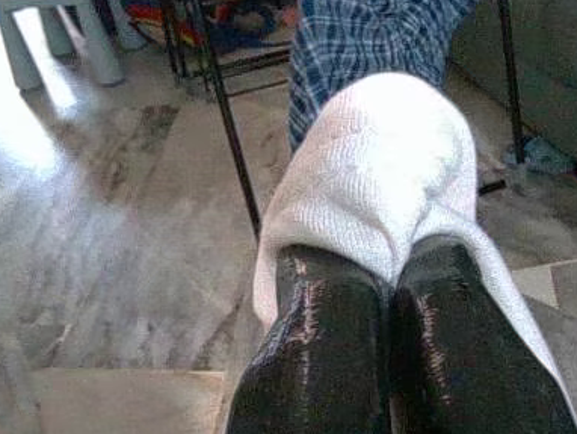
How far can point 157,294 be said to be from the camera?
43.47 inches

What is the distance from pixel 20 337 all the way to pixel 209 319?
0.322 meters

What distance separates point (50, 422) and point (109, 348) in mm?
140

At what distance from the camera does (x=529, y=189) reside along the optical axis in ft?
3.846

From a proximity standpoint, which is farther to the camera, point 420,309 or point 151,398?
point 151,398

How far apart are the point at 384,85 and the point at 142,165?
4.450 feet

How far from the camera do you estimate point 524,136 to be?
124.9cm

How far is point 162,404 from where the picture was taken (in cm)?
92.9

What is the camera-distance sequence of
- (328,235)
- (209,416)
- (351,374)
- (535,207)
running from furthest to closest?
(535,207), (209,416), (328,235), (351,374)

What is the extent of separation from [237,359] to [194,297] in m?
0.164

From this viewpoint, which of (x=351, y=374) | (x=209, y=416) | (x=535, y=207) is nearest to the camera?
(x=351, y=374)

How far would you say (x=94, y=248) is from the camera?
122.2 centimetres

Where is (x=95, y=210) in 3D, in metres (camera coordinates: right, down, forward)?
(-0.397, -0.012, 1.310)

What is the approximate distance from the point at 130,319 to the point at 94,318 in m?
0.067

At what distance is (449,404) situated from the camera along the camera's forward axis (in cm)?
5.9

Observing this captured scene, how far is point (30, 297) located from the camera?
1.143m

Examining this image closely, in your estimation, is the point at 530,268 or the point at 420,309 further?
the point at 530,268

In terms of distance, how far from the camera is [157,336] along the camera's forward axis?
3.382 ft

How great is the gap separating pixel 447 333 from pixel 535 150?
4.099ft

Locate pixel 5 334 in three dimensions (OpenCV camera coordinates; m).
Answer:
(-0.479, 0.201, 1.080)

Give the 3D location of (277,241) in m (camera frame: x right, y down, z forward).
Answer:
(-0.001, 0.004, 0.089)

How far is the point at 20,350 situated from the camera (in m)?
1.048

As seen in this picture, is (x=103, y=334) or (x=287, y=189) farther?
(x=103, y=334)
